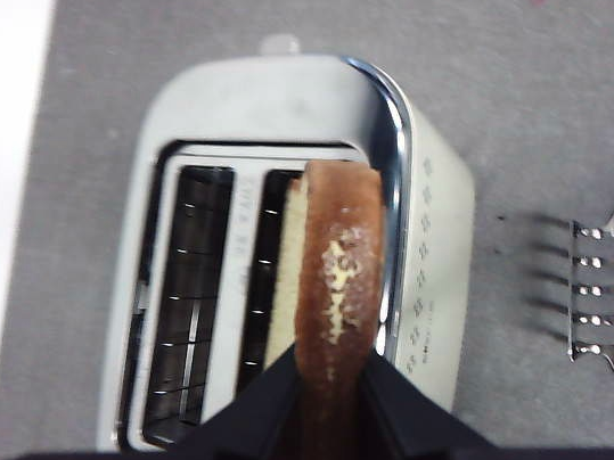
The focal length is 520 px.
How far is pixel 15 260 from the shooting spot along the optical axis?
620mm

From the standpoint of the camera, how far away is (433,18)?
0.409m

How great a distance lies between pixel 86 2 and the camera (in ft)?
1.978

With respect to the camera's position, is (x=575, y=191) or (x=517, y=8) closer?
(x=575, y=191)

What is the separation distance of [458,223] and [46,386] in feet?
1.632

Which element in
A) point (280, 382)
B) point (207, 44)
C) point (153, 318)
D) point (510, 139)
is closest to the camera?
point (280, 382)

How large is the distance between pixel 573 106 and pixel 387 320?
237 millimetres

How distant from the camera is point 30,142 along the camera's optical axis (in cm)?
62.2

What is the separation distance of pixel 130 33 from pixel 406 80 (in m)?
0.317

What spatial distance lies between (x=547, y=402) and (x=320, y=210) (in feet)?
1.025

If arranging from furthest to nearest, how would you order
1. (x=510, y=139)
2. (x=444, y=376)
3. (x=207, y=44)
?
(x=207, y=44)
(x=510, y=139)
(x=444, y=376)

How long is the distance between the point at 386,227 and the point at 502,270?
0.184 m

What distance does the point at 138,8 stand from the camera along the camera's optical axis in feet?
1.847

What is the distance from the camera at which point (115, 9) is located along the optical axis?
57.9cm

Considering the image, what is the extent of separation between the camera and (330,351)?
10.1cm

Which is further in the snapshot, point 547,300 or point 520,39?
point 520,39

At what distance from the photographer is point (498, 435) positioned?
355 millimetres

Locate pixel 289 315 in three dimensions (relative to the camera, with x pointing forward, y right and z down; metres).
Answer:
(0.227, -0.008, 0.038)

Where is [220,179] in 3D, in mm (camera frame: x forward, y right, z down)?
(282, -46, -27)

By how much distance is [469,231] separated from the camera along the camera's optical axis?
0.350m

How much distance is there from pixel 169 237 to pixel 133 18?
1.245ft

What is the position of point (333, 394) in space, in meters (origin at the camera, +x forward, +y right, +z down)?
(0.101, 0.005, 0.033)

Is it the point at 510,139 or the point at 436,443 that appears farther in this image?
the point at 510,139
